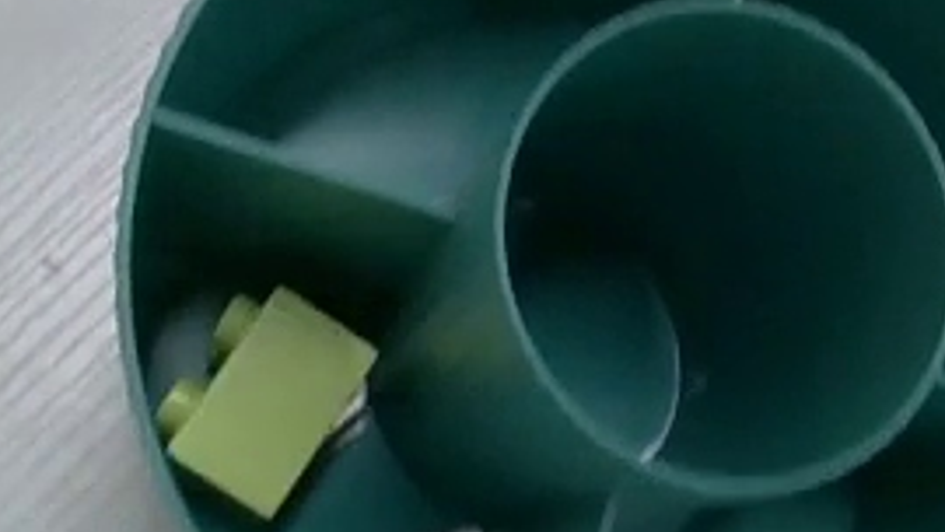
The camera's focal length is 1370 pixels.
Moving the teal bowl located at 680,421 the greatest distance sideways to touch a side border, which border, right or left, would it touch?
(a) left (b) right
(a) left
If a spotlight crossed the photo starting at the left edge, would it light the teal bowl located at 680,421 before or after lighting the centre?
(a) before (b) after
(b) after
